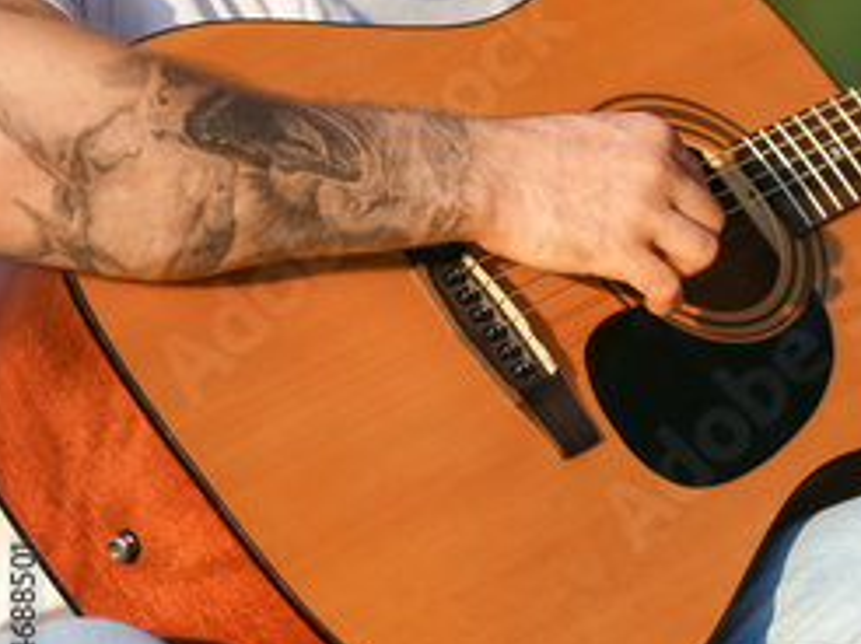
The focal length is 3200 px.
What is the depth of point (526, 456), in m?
2.057
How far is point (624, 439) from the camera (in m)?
2.089
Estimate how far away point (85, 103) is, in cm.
200.1
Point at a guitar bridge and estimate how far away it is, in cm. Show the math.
Position in the image: (505, 344)
Opposite edges: (432, 250), (586, 446)
Size in pixels = √((586 − 432)² + (446 − 250)²) = 249 px
Actual size ≈ 16.3 cm
Depth = focal length × actual size ÷ size in pixels = 3200 × 16.3 ÷ 249 = 209.5 cm
